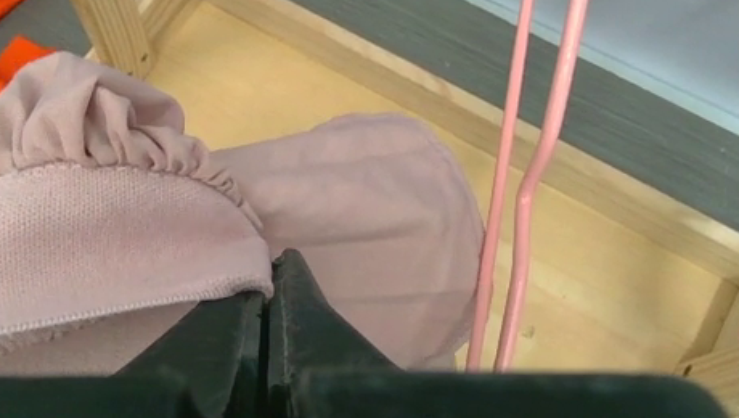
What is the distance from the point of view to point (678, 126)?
0.645 m

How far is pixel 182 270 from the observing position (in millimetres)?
130

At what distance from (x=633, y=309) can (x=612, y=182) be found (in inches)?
3.99

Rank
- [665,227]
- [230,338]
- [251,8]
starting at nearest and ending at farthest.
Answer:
[230,338] < [665,227] < [251,8]

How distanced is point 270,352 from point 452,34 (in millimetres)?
608

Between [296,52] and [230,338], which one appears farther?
[296,52]

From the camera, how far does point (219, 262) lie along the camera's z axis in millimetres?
131

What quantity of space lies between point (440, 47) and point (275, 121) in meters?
0.172

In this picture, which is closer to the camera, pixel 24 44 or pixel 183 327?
pixel 183 327

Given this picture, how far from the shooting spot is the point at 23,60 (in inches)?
24.28

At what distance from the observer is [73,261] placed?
0.122 m

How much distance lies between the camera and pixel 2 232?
11.6 centimetres

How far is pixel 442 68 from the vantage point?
0.653m

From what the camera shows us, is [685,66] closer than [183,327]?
No

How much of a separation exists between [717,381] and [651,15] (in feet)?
0.994

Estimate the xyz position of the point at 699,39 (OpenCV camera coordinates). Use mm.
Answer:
(271, -142, 608)

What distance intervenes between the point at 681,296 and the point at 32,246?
55.9cm

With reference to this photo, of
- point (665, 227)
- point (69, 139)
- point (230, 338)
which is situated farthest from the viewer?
point (665, 227)

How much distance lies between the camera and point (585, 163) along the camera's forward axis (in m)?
0.573

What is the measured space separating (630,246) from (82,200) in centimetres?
54.2

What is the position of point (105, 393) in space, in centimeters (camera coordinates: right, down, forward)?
(-1.3, 0.9, 3.3)

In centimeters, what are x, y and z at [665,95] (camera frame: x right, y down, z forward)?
(26.2, -10.2, 65.5)

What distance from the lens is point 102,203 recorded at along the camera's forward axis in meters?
0.125
